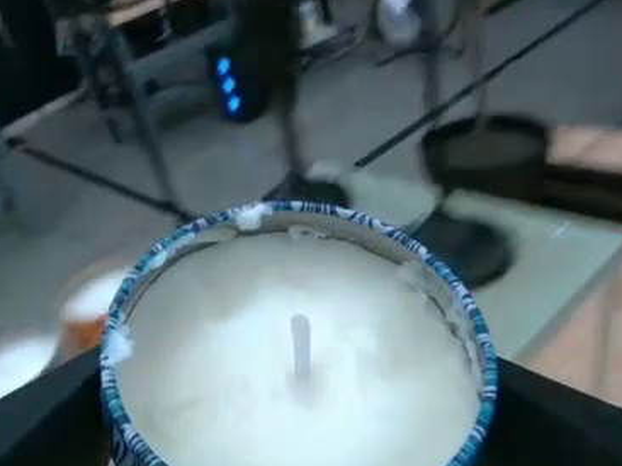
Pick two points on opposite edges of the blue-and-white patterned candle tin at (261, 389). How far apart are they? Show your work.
Real span ≈ 6.3 cm
Edges: (103, 393), (495, 385)
Apparent span = sqrt((495 - 103)^2 + (393 - 385)^2) = 392 px
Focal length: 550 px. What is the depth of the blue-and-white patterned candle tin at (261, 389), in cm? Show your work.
Depth = focal length * real span / apparent span = 550 * 6.3 / 392 = 8.8 cm
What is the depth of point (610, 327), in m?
0.46
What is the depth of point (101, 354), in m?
0.10
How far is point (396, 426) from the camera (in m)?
0.10
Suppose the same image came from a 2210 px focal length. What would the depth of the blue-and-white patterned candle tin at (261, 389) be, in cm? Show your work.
Depth = focal length * real span / apparent span = 2210 * 6.3 / 392 = 35.5 cm
